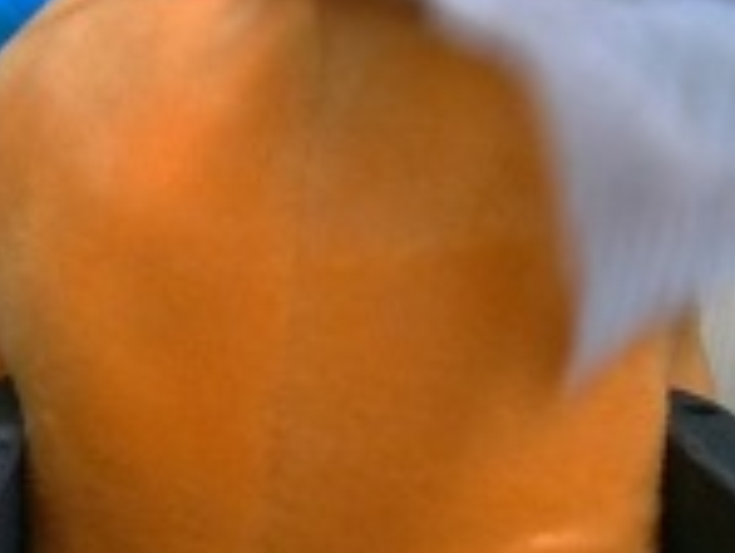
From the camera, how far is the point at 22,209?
86 mm

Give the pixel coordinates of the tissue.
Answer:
[663,86]

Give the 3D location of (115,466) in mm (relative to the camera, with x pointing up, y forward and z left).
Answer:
(-14, 79, 19)

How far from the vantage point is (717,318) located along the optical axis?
310mm

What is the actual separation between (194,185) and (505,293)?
0.025 meters

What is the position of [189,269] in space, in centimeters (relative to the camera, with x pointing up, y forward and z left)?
(0.1, 8.1, 1.4)

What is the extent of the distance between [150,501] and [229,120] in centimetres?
3.0

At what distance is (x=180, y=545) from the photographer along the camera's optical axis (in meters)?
0.077

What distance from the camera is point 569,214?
8.5 centimetres

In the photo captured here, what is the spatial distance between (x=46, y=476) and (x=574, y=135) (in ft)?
0.158

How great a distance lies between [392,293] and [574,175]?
16mm

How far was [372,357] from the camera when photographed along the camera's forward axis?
0.081 m

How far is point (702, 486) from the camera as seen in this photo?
0.279 feet

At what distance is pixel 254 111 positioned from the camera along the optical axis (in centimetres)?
8.5

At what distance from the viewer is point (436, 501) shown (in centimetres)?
8.0
